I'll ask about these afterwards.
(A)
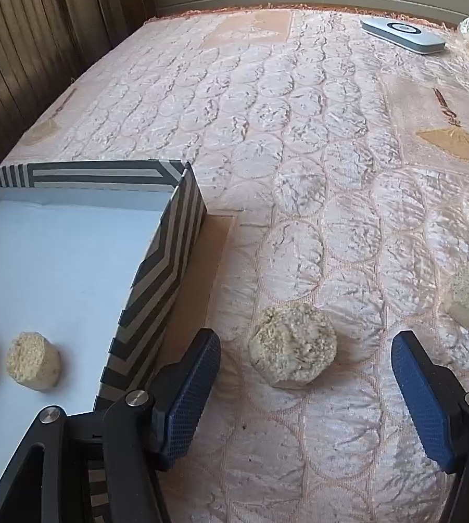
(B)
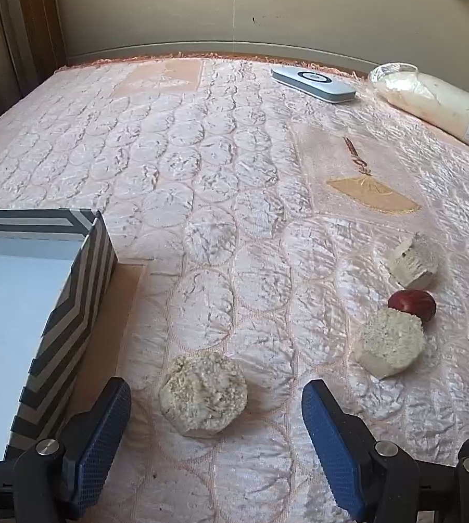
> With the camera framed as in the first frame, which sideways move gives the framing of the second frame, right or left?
Right.
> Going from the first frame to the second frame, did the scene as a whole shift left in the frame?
Yes.
